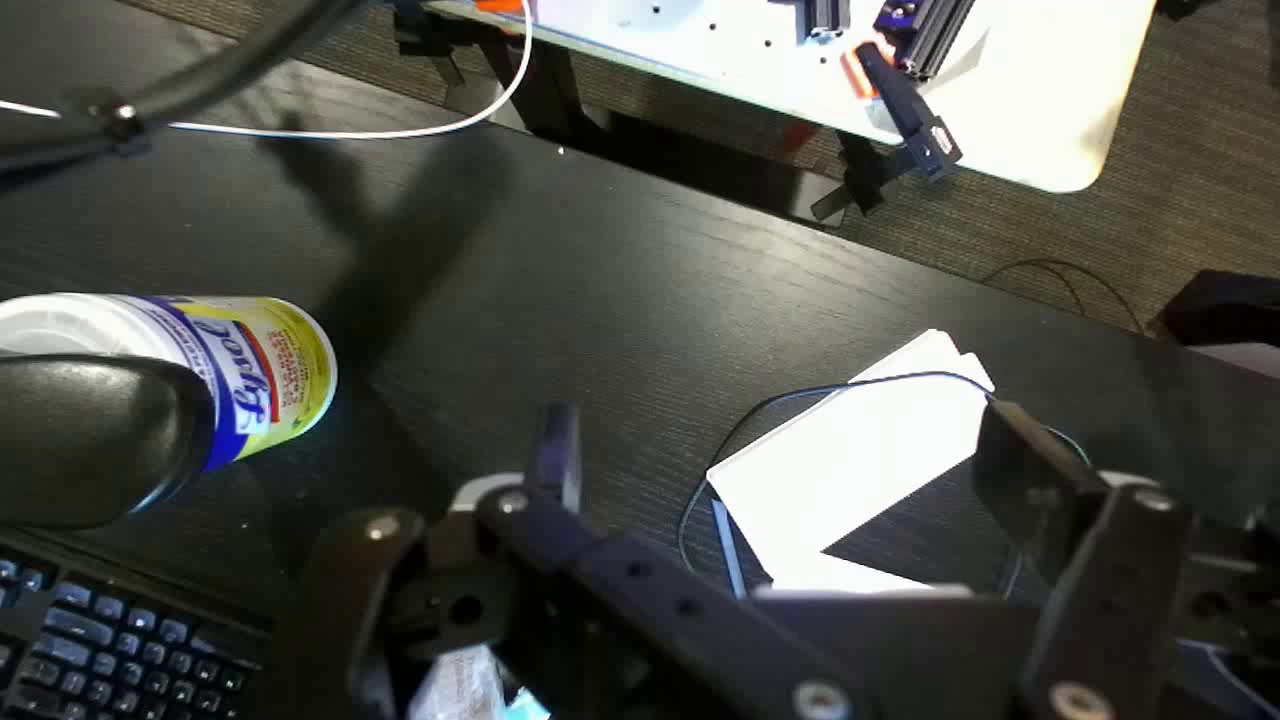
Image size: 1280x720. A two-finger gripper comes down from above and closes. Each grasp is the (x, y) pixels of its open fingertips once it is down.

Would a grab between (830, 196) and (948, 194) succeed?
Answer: No

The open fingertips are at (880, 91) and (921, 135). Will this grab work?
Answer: No

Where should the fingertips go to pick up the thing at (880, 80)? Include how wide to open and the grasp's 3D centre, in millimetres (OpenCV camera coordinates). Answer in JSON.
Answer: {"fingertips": [[852, 123], [970, 122]], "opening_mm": 87, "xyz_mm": [196, -175, 538]}

